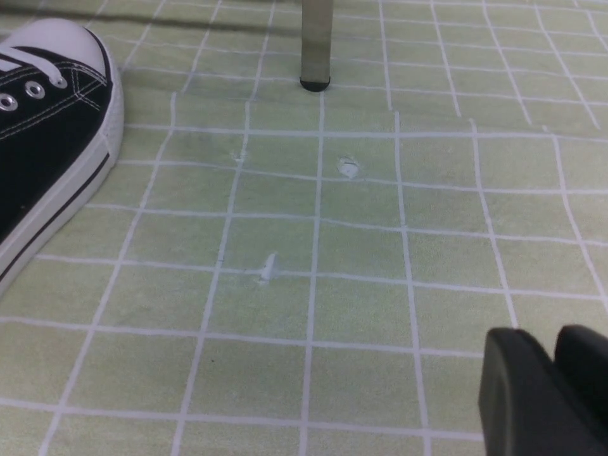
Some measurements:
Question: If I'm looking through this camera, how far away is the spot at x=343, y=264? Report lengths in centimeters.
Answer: About 31.2 centimeters.

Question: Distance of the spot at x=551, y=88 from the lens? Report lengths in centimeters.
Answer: About 47.2 centimeters.

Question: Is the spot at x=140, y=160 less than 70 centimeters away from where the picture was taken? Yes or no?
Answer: Yes.

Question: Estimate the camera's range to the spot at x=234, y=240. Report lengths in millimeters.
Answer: About 321 millimeters.

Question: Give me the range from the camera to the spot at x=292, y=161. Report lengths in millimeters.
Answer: About 379 millimeters.

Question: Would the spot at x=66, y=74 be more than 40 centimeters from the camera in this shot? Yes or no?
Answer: No.

